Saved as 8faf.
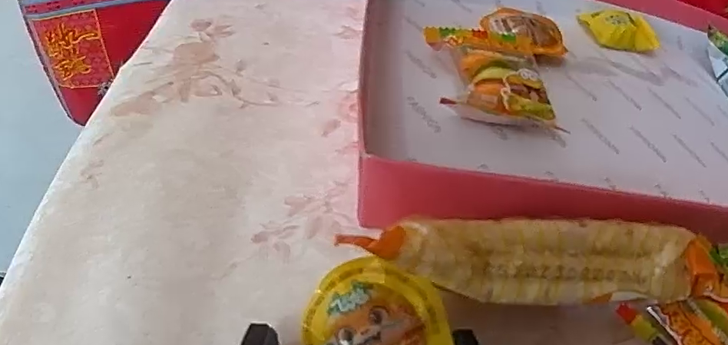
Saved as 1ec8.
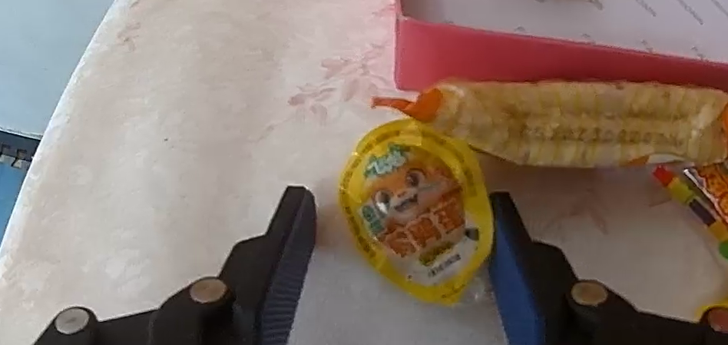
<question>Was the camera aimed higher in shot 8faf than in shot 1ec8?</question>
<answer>Yes.</answer>
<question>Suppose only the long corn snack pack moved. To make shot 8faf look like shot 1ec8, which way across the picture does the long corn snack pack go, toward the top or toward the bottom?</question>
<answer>Toward the top.</answer>
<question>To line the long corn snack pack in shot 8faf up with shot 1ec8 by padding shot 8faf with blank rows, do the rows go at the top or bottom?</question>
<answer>Bottom.</answer>
